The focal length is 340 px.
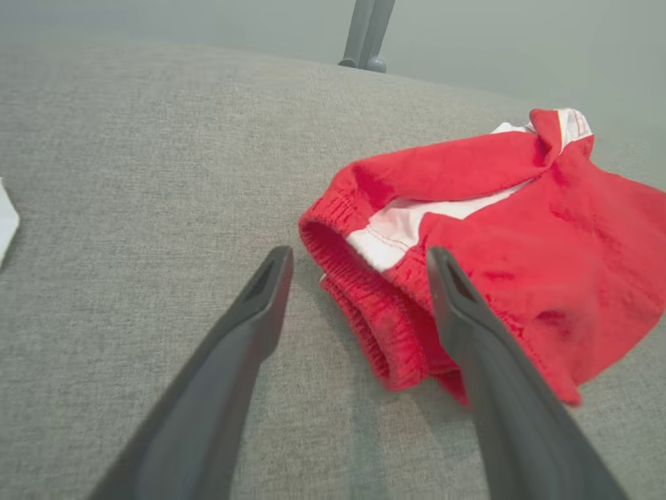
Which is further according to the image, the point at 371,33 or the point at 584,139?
the point at 371,33

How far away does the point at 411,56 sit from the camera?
2.102 feet

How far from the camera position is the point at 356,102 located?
273 mm

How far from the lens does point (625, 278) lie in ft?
0.653

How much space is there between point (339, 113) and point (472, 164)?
110mm

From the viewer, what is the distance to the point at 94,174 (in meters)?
0.181

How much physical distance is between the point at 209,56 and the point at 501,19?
0.600 meters

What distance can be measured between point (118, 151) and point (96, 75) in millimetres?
81

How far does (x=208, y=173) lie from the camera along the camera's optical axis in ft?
0.646

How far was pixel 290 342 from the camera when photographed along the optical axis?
15.5cm

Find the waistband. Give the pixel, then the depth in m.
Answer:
(363, 312), 0.144 m

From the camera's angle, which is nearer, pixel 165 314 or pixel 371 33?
pixel 165 314

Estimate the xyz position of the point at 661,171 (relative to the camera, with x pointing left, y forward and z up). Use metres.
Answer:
(-0.355, 0.337, 0.084)

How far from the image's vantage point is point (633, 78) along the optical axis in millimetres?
747

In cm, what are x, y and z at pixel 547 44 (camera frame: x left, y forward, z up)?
(-44.1, 65.2, 42.4)

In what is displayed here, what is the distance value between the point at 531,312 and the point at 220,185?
17.3 cm

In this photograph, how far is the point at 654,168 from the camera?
33.8 centimetres

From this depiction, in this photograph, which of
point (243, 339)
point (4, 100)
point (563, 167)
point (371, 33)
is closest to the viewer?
point (243, 339)
